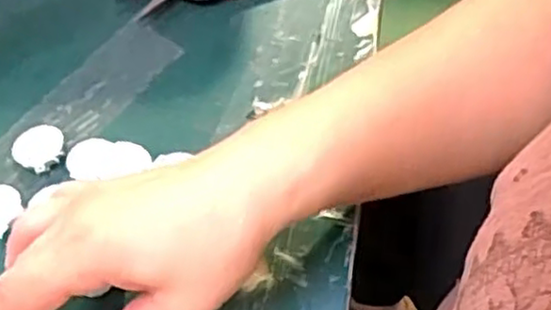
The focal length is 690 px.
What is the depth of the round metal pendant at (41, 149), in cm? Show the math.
Opposite edges: (10, 149), (63, 149)
Real size ≈ 2.9 cm
Size in the image = 63 - 10 = 53 px
Depth = focal length × real size / size in the image = 690 × 2.9 / 53 = 37.8 cm
